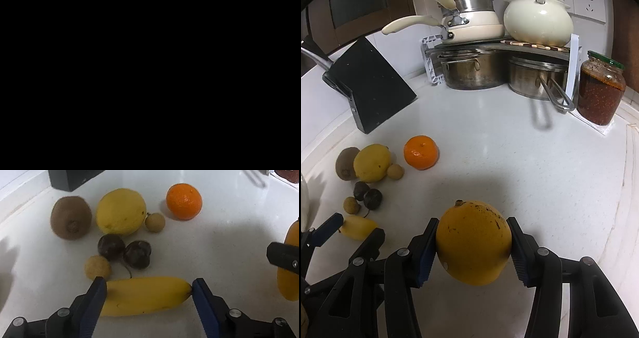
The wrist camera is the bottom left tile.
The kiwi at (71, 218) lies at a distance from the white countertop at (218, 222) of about 7.2 inches.
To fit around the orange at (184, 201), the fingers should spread 1.8 inches.
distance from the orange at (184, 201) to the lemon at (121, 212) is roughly 2.9 inches
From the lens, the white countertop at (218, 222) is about 8.1 inches away.
